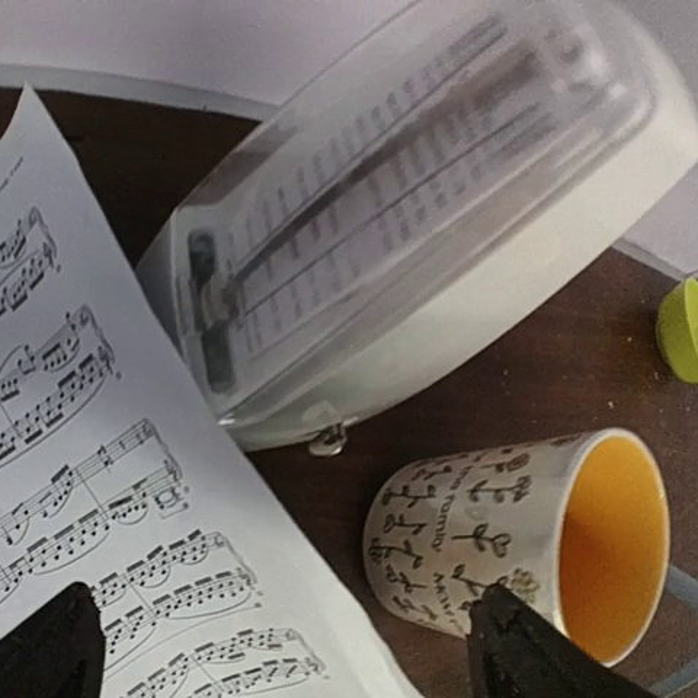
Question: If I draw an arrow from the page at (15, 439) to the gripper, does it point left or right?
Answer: right

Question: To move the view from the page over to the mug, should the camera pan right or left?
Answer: right

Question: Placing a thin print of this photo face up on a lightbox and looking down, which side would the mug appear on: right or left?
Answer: right

